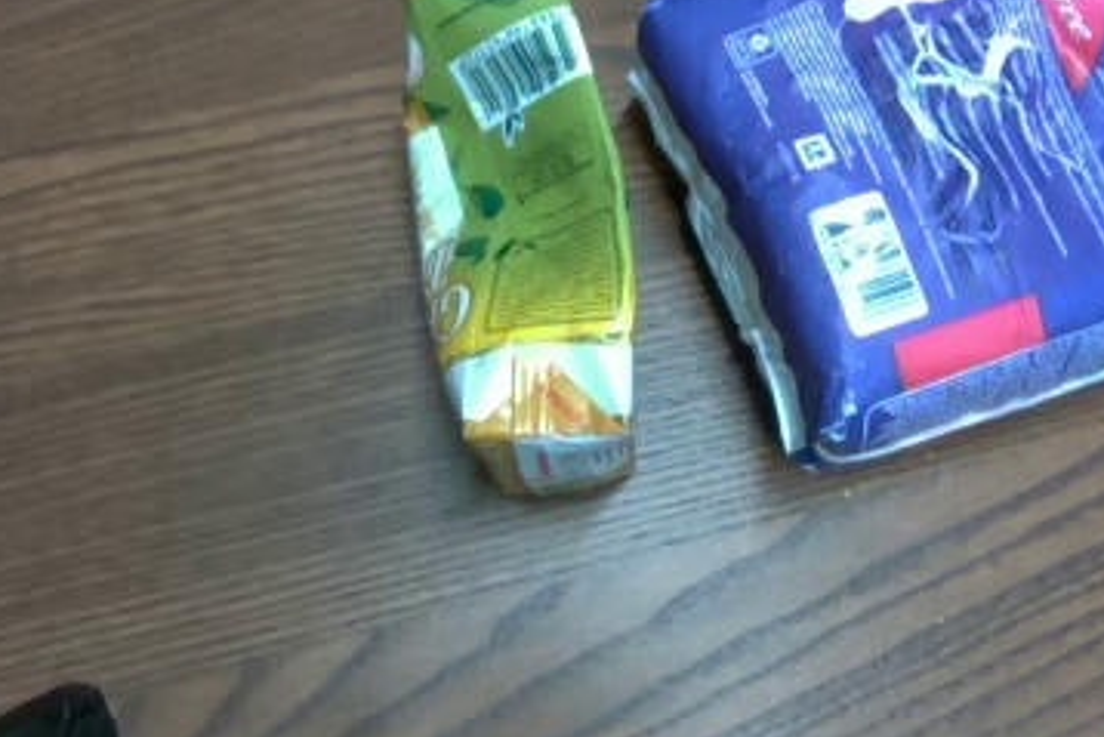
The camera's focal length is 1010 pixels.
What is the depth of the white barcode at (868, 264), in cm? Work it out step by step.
Real size ≈ 3.2 cm
Edge pixels: (844, 201), (893, 325)
Size in the image = √((893 - 844)² + (325 - 201)²) = 133 px
Depth = focal length · real size / size in the image = 1010 · 3.2 / 133 = 24.3 cm
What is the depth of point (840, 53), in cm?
24.7
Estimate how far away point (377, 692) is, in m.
0.26
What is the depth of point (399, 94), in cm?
30.6
